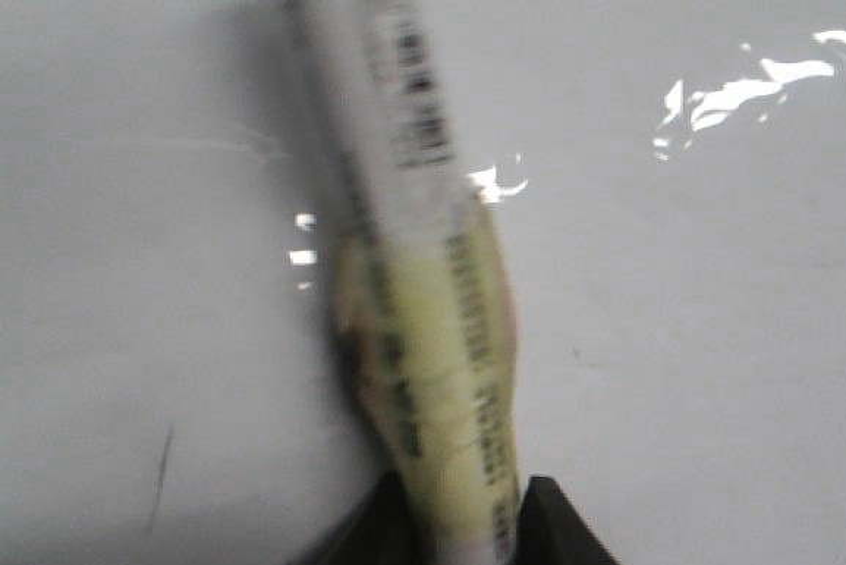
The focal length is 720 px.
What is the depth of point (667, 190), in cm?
13.0
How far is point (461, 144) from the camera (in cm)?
11.6
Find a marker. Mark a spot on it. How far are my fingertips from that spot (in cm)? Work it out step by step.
Where the fingertips would meet: at (467, 528), depth ≈ 11.6 cm
Marker: at (425, 319), depth ≈ 9.2 cm
Forward = object depth − fingertip depth = 9.2 − 11.6 = -2.4 cm
Right of the fingertips ≈ -0.5 cm
Down from the fingertips ≈ -3.3 cm
Straight-line distance = √(forward² + right² + down²) = √((-2.4)² + (-0.5)² + (-3.3)²) = 4.1 cm
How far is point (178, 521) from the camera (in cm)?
11.2
